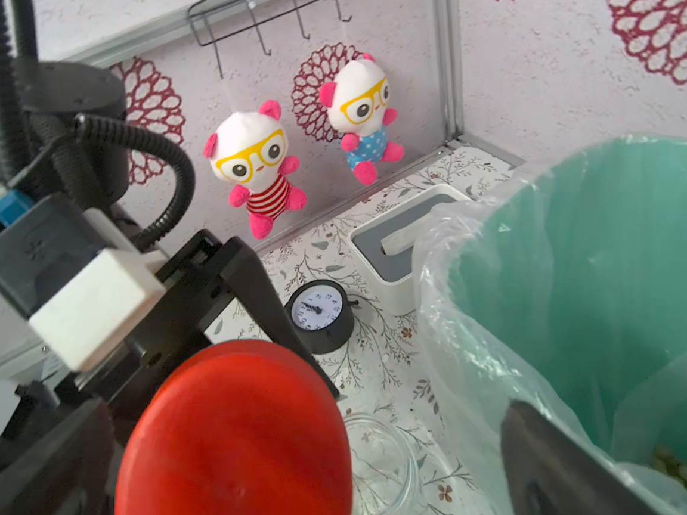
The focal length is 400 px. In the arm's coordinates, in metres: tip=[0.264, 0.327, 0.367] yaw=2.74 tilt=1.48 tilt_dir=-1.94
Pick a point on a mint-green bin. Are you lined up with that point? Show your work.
Mint-green bin: pixel (669, 283)
Where the gripper would land if lowered straight down: (329, 465)
Offset right in the picture ≈ 0.224 m
Offset up in the picture ≈ 0.170 m
Picture right, in the arm's axes = (cos(yaw), sin(yaw)) = (cos(2.74), sin(2.74)) = (-0.920, 0.391)
Picture up, in the arm's axes = (-sin(yaw), cos(yaw)) = (-0.391, -0.920)
Move = offset right · picture right + offset up · picture up = 0.224 · (-0.920, 0.391) + 0.170 · (-0.391, -0.920) = (-0.273, -0.069) m
Goal = tip + move = (0.264, 0.327) + (-0.273, -0.069) = (-0.009, 0.258) m
Distance to move = √((-0.273)² + (-0.069)²) = 0.282 m
Lined up (within 0.02 m)? 0.282 ≥ 0.02, so no
